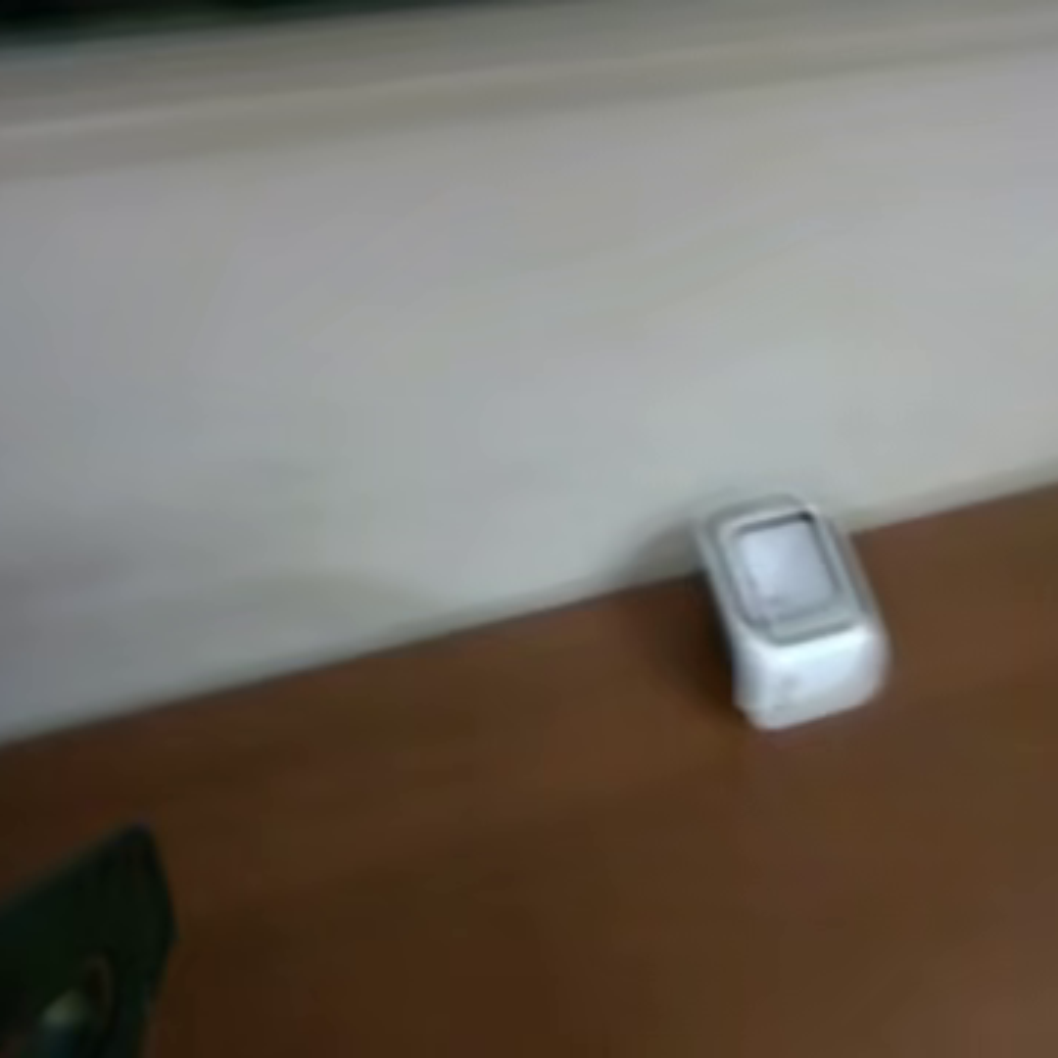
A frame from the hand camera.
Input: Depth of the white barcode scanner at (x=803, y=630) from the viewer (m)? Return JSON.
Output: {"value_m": 0.605}
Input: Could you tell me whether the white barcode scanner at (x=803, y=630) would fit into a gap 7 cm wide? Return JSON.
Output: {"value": false}
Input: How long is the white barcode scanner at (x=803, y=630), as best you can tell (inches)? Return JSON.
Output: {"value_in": 5.8}
